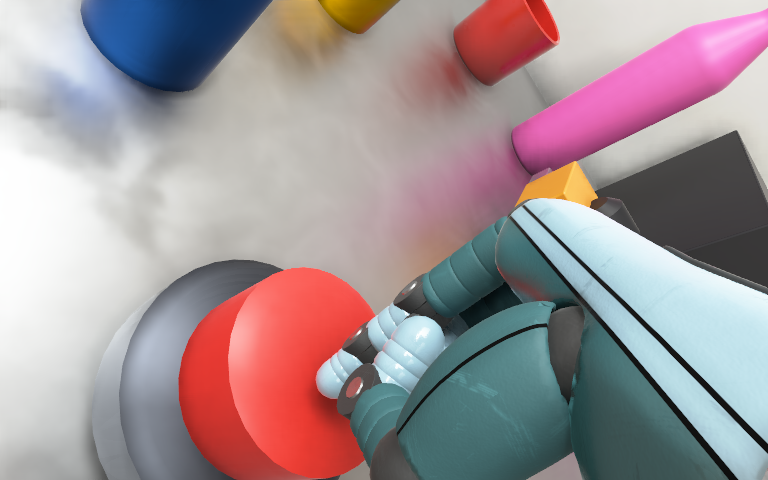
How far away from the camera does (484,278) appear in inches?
4.91

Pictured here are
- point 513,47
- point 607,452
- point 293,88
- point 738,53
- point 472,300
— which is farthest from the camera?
point 513,47

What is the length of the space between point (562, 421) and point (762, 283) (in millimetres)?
483

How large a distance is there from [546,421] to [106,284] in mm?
183

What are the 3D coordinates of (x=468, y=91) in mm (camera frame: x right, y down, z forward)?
(93, -163, 535)

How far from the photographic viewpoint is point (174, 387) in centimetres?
15.6

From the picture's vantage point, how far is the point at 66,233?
192mm

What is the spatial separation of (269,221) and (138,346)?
121mm

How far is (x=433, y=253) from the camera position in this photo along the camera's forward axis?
0.371 m

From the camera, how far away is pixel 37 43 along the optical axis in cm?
21.2

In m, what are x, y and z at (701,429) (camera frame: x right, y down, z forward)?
(0.035, 0.021, 0.054)

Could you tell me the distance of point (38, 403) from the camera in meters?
0.166

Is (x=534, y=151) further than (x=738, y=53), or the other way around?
(x=534, y=151)

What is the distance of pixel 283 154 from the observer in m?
0.295

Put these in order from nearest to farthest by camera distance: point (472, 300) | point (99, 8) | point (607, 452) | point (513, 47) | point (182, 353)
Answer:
point (607, 452), point (472, 300), point (182, 353), point (99, 8), point (513, 47)

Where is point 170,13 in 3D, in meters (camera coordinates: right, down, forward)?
(-0.092, -0.097, 0.209)

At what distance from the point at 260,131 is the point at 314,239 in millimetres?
71

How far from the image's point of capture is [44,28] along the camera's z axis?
21.6 cm

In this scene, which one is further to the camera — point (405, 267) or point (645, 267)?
point (405, 267)

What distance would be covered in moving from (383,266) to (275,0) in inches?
8.00

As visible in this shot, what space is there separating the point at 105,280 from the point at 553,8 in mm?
675

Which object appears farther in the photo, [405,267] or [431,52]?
[431,52]

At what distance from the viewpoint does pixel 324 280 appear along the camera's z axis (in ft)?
0.564
